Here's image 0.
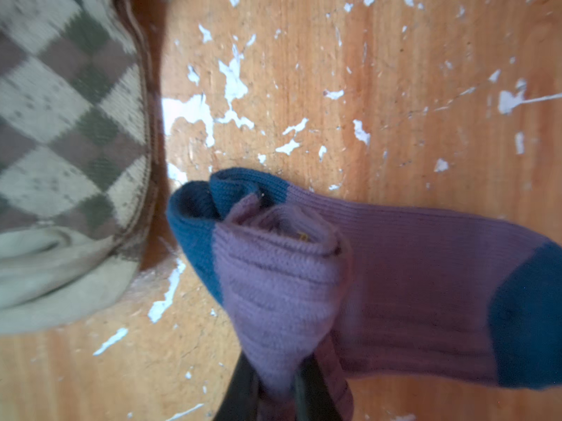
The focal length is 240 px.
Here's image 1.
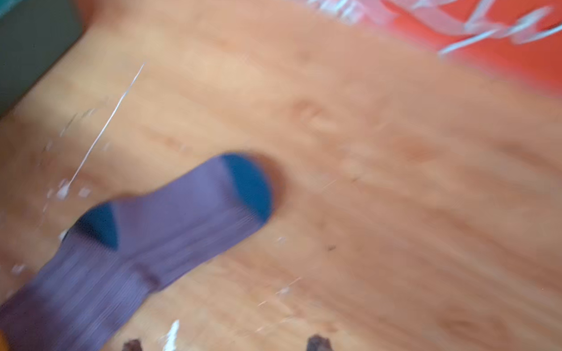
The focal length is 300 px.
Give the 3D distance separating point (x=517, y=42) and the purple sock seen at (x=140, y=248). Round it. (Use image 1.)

approximately 47 cm

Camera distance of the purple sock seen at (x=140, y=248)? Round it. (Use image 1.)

approximately 26 cm

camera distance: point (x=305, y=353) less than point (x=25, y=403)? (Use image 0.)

yes

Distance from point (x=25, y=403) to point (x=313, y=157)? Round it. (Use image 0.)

approximately 18 cm

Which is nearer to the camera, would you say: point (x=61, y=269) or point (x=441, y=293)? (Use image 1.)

point (x=61, y=269)

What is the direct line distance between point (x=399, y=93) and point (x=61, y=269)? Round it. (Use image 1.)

approximately 40 cm

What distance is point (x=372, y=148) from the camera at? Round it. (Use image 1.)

approximately 34 cm

